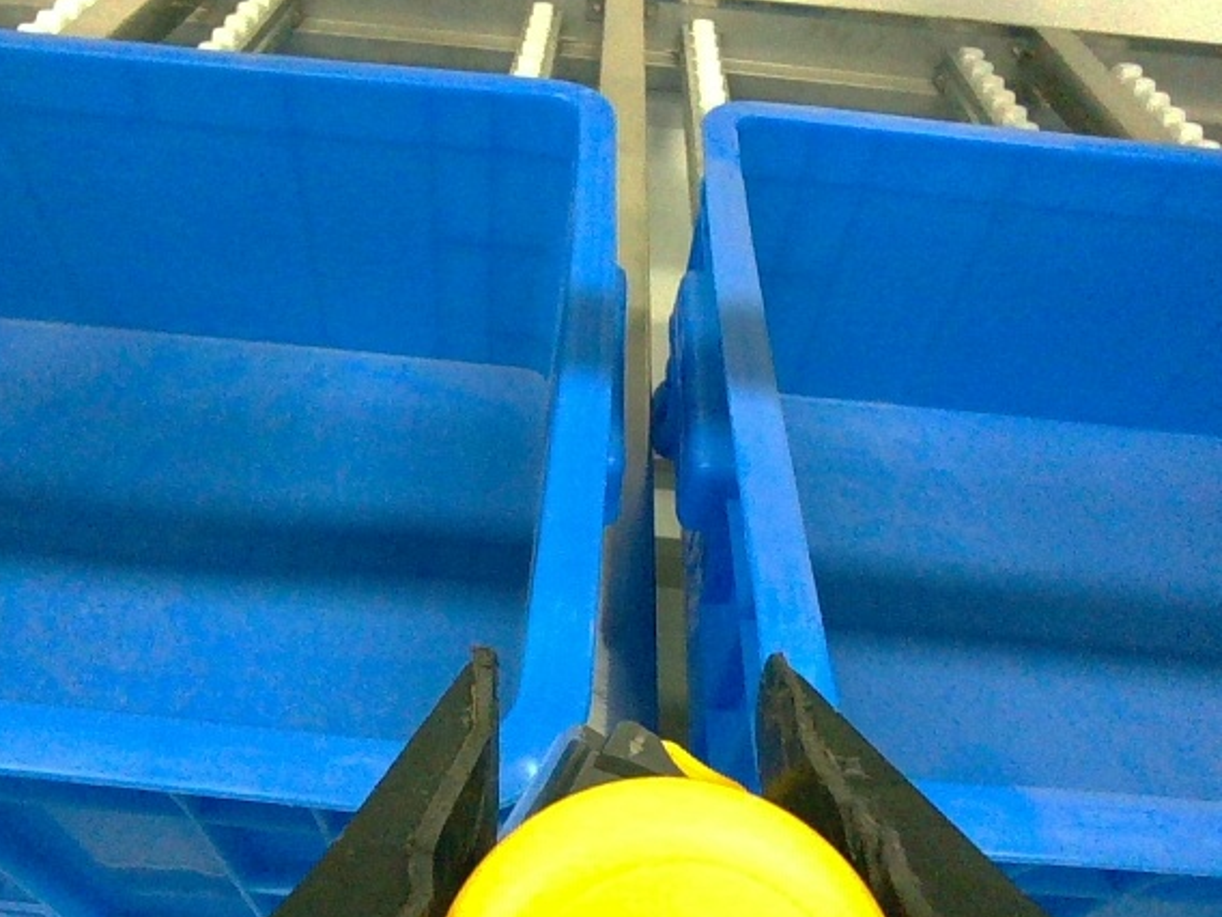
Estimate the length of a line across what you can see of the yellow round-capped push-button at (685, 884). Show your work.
Physical span ≈ 3.1 cm
Edge pixels: (465, 884), (863, 884)
Span in the image = 863 − 465 = 398 px
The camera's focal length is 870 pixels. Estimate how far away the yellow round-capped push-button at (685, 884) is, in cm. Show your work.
Depth = focal length × physical span ÷ span in the image = 870 × 3.1 ÷ 398 = 6.8 cm
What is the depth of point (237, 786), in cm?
16.3
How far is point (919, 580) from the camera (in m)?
0.419
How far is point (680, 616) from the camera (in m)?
0.379
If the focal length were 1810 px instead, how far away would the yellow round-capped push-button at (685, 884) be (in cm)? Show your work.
Depth = focal length × physical span ÷ span in the image = 1810 × 3.1 ÷ 398 = 14.1 cm
